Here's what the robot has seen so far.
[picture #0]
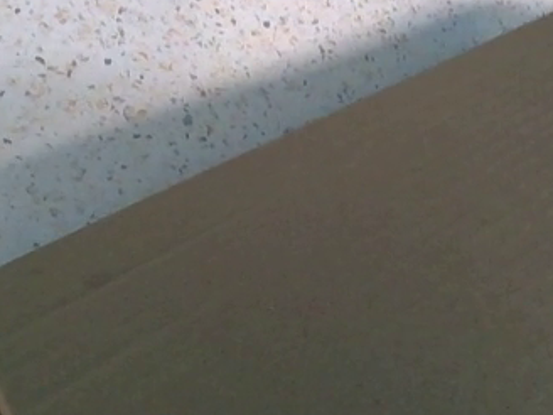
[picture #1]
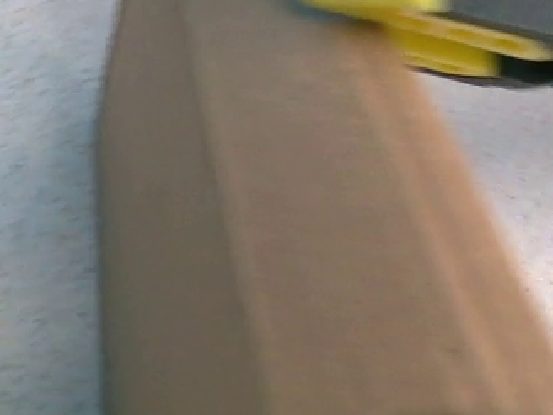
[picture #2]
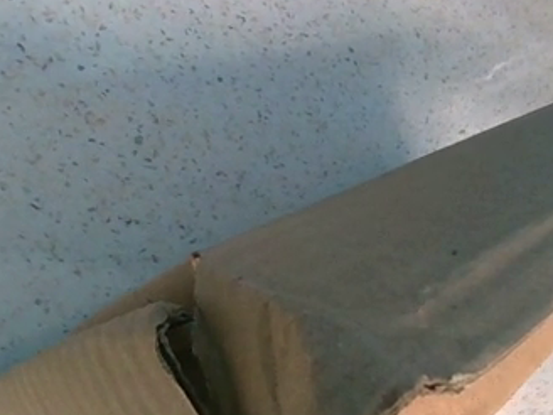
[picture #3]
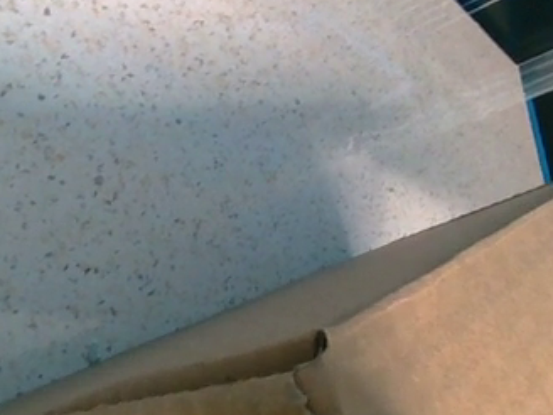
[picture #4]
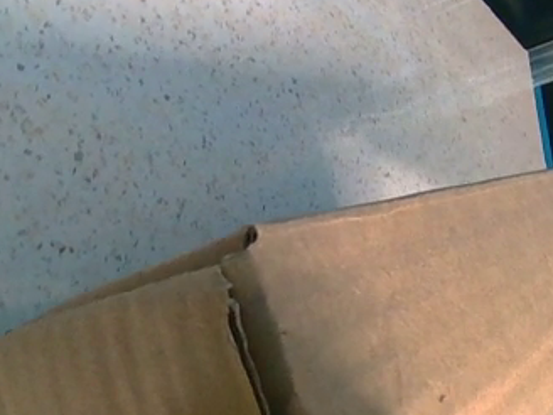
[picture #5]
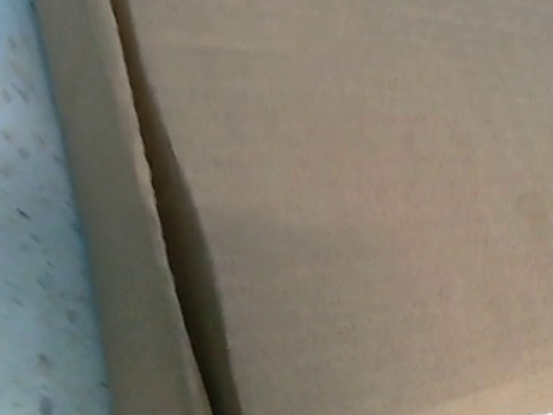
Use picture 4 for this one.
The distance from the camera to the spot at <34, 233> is 23.8 centimeters.
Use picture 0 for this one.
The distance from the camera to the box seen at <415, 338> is 13.6 centimeters.
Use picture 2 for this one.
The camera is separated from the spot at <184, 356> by 11.7 centimeters.
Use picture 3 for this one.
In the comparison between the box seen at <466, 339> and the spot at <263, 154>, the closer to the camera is the box seen at <466, 339>.
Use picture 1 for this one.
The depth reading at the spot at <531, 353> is 11.1 centimeters.
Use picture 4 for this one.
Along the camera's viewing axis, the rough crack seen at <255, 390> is 8.8 centimeters out.
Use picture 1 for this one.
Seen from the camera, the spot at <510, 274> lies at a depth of 12.2 centimeters.
